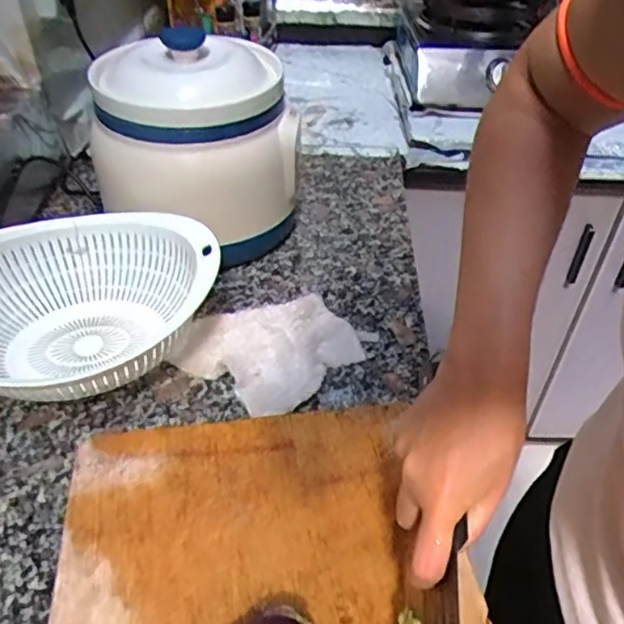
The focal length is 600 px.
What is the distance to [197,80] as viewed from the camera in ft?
2.00

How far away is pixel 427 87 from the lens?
3.371 feet

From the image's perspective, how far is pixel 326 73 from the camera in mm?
1334

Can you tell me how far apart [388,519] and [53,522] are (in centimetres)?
26.5

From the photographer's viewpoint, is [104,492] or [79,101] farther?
[79,101]

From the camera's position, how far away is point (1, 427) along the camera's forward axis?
1.781 ft

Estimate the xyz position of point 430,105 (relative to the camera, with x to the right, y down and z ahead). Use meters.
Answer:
(0.204, -0.356, 1.033)

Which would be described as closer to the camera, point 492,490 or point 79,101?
point 492,490

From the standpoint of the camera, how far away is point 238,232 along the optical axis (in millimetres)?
704

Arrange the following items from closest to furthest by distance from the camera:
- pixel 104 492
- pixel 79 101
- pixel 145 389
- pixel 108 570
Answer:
pixel 108 570 → pixel 104 492 → pixel 145 389 → pixel 79 101

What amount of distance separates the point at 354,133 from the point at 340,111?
103mm

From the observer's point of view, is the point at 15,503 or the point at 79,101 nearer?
the point at 15,503

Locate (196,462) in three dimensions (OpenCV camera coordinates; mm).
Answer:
(-95, 125, 496)

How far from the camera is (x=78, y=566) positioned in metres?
0.43

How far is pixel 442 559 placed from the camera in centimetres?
31.2

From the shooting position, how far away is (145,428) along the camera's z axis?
54.5 cm

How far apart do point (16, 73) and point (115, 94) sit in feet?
0.90

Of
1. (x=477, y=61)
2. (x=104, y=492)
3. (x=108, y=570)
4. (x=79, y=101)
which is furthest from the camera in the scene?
(x=477, y=61)

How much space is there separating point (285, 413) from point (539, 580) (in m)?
0.29

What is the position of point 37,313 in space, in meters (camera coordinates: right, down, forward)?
(-0.289, 0.001, 0.630)

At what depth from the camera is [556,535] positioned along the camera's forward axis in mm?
391

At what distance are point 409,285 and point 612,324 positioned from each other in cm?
55.6

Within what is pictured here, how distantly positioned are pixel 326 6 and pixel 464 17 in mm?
372
